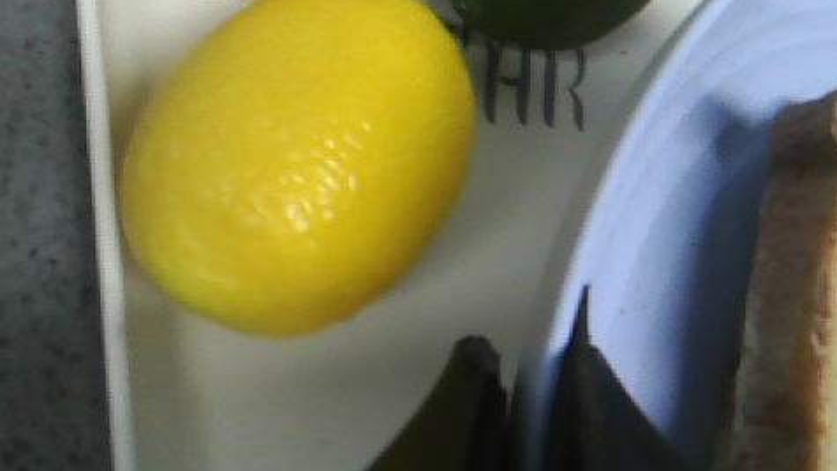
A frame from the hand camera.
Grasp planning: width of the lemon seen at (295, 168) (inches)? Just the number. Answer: 3
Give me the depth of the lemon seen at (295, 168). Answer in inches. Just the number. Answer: 6
